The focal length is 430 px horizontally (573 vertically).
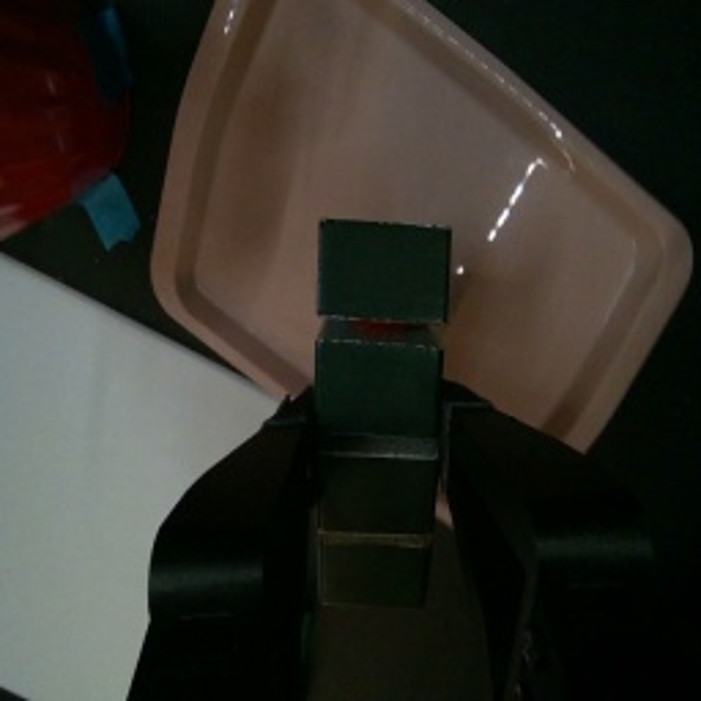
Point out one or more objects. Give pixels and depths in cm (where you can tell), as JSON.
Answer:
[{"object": "pink tray", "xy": [562, 220], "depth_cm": 19.8}, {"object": "sushi", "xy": [381, 329]}]

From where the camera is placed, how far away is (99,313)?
0.842 ft

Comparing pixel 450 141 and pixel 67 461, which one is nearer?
pixel 450 141

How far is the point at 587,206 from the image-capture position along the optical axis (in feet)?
0.639

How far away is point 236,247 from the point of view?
9.06 inches

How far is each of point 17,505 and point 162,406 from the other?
15.5cm

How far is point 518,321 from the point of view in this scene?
0.214 metres

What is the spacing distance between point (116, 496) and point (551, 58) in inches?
12.64

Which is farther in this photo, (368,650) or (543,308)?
(368,650)

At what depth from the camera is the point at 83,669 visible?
35.2cm

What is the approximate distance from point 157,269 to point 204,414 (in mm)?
71

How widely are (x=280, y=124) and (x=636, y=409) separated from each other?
0.210 metres

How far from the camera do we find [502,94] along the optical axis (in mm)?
183

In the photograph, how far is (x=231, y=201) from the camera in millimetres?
224

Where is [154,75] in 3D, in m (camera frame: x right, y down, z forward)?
(-0.101, -0.105, 0.216)

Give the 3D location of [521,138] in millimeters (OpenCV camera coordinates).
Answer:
(76, -72, 192)

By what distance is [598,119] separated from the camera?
186mm
